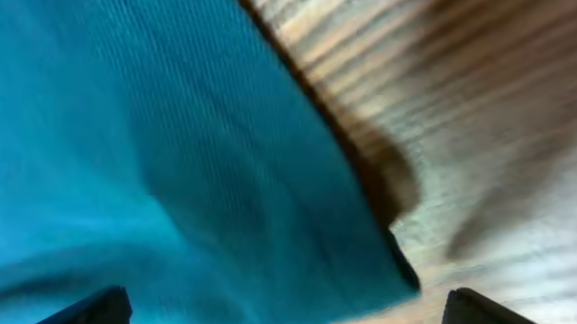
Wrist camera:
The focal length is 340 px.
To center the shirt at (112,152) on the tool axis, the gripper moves 5.3 cm left and 3.6 cm up.
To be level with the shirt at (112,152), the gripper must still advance 2.5 cm.
